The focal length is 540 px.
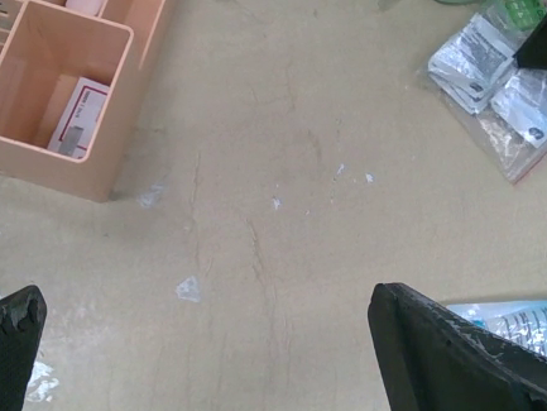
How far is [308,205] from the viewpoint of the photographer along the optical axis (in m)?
0.39

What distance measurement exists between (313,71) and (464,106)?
119 millimetres

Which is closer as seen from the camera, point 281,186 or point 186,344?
point 186,344

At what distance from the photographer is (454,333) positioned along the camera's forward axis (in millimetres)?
109

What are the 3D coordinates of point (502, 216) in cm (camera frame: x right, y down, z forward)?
(16.8, 0.8, 40.8)

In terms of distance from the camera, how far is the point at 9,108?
0.30 meters

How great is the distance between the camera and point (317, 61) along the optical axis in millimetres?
413

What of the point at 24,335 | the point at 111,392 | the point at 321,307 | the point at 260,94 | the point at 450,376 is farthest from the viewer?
the point at 260,94

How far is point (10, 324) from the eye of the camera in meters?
0.12

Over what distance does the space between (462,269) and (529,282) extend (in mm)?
52

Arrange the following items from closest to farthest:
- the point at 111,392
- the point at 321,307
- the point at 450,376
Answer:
1. the point at 450,376
2. the point at 111,392
3. the point at 321,307

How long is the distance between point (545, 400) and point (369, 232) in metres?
0.31

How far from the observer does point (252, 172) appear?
0.38 metres

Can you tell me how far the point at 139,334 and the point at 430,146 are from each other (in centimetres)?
24.9

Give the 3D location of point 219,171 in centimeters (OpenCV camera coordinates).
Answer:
(-3.9, -2.4, 38.0)

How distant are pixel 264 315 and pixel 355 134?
0.15 metres

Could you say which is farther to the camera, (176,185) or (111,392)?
(176,185)

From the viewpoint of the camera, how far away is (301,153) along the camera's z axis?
0.39 metres

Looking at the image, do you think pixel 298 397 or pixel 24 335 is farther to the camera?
pixel 298 397

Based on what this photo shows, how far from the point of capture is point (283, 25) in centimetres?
41.6

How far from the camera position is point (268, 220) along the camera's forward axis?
378 mm

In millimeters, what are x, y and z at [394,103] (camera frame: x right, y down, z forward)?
(91, -77, 416)

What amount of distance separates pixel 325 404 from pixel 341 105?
211mm
